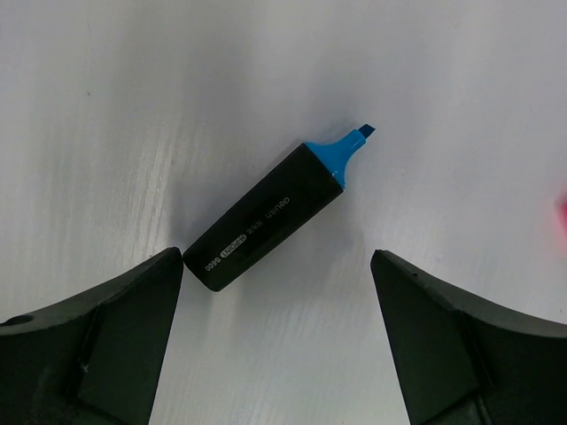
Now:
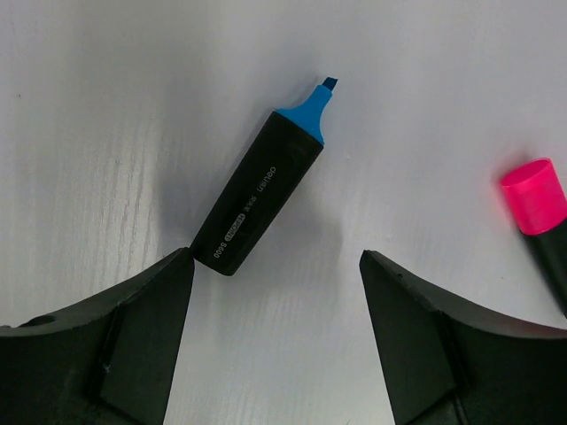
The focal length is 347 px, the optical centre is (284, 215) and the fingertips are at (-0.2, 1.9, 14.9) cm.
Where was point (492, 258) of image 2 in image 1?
[552, 283]
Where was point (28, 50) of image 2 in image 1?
[98, 50]
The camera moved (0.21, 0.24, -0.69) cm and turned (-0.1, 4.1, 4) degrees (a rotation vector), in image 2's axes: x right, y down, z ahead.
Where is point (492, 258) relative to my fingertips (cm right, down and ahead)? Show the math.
Same point in image 1: (552, 283)
Lens distortion: too large to triangulate
Estimated depth ≈ 19.4 cm
Right of the camera = (x - centre x) × depth / focal length = (492 - 284) × 19.4 / 347 = 11.6 cm
Down from the camera = (y - centre y) × depth / focal length = (258 - 215) × 19.4 / 347 = 2.4 cm
Offset = (right, down, depth) - fingertips = (11.6, 2.4, 19.4) - (-0.2, 1.9, 14.9) = (11.8, 0.5, 4.5) cm
Would the fingertips close on that exact spot? no
